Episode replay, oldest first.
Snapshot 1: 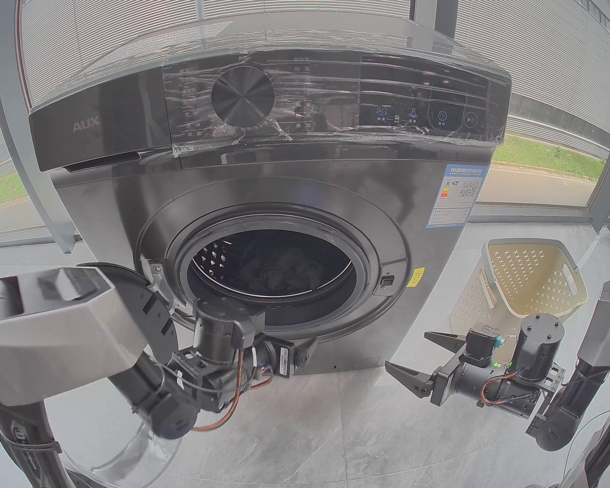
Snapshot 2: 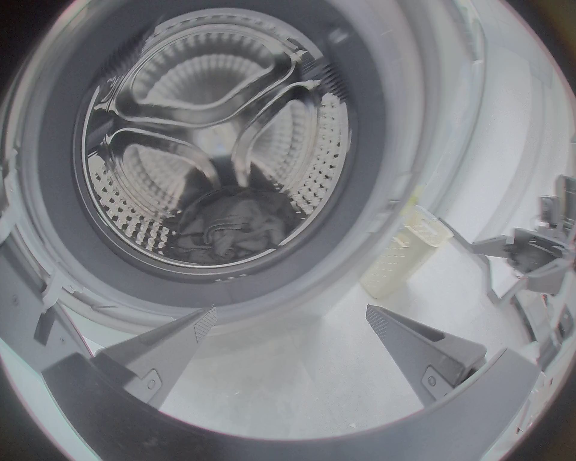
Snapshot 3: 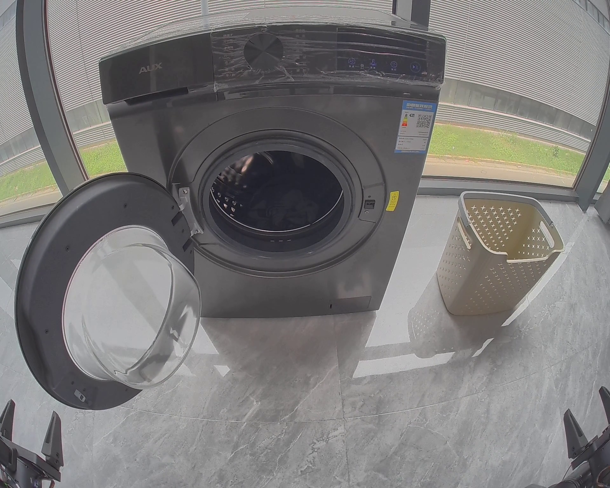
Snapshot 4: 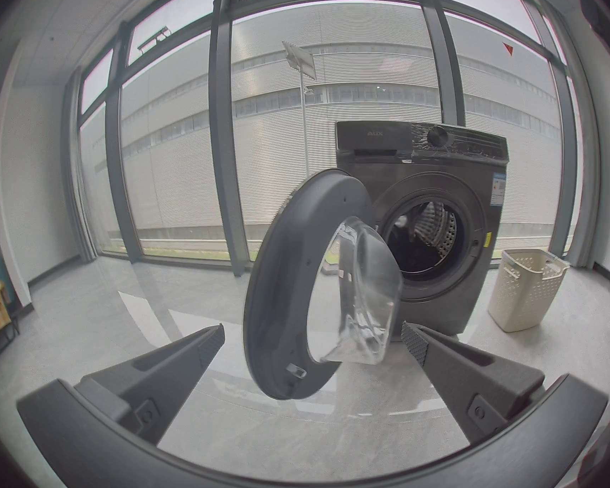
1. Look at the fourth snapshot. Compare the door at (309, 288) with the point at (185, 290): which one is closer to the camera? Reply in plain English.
The nearer to the camera, of the door at (309, 288) and the point at (185, 290), is the door at (309, 288).
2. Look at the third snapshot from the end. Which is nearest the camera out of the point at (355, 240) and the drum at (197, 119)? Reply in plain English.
Out of the point at (355, 240) and the drum at (197, 119), closest to the camera is the point at (355, 240).
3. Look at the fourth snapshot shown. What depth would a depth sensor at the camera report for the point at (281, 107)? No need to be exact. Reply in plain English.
From the lens, the point at (281, 107) is about 99 cm away.
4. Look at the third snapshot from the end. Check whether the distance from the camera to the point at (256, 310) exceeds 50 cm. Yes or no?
No.
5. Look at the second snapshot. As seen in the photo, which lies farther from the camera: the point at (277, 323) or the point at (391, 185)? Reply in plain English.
Of the point at (277, 323) and the point at (391, 185), the one farther from the camera is the point at (277, 323).
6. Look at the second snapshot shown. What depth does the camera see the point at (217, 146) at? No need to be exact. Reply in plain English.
The depth at the point at (217, 146) is 29 cm.
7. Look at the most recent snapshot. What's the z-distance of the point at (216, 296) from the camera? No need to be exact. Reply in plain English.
The point at (216, 296) is at a depth of 112 cm.
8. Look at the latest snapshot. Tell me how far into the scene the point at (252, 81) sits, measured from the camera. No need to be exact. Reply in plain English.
The distance from the camera to the point at (252, 81) is 94 cm.
